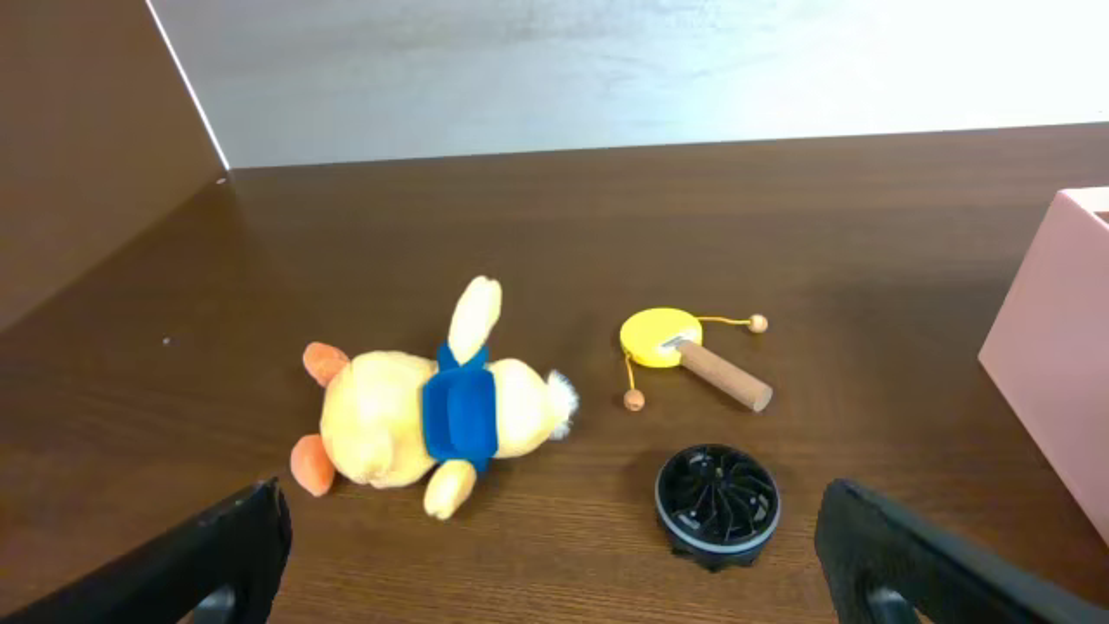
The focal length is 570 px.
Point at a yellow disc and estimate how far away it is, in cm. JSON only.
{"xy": [661, 323], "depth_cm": 35.0}
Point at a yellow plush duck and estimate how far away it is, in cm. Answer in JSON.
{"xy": [460, 409], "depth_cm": 26.2}
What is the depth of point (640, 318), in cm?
35.7
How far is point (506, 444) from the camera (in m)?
0.273
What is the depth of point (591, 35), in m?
0.548
